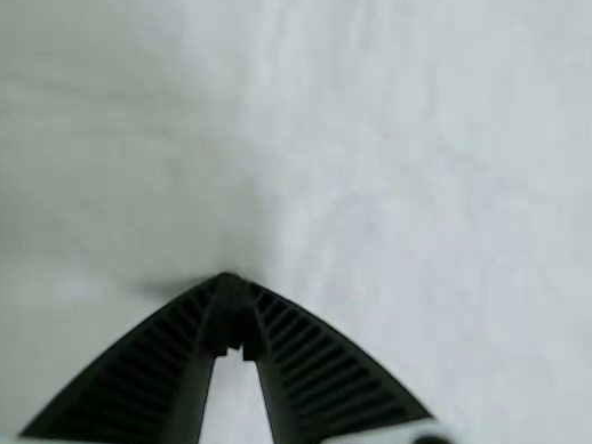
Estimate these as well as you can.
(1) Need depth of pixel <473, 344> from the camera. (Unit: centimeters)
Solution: 17.5 centimeters
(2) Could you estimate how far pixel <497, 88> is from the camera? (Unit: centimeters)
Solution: 14.1 centimeters
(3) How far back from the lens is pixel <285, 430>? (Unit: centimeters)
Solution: 8.7 centimeters
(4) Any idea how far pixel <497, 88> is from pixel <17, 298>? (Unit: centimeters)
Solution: 13.8 centimeters
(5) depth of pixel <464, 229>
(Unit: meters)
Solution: 0.157 meters
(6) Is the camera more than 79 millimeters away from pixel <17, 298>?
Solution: yes
